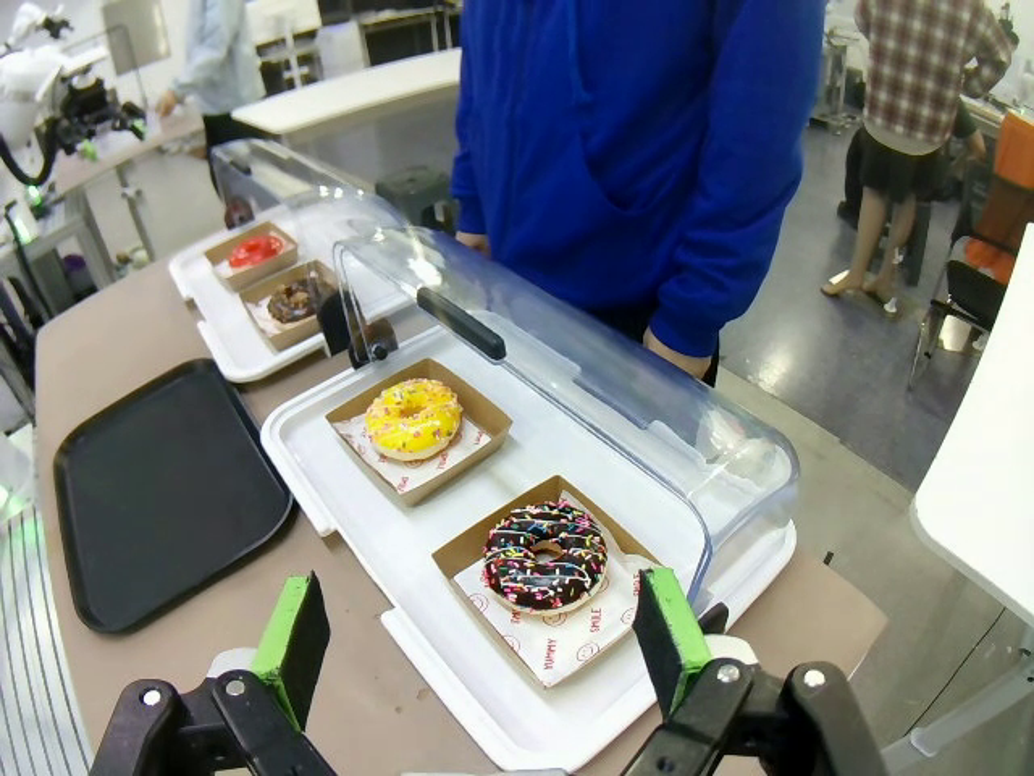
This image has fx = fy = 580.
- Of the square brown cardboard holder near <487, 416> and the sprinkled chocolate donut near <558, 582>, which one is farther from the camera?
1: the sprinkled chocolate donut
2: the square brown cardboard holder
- 2
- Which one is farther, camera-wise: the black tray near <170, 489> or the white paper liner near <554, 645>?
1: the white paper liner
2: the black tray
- 2
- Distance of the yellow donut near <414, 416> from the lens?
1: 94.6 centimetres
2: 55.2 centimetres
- 2
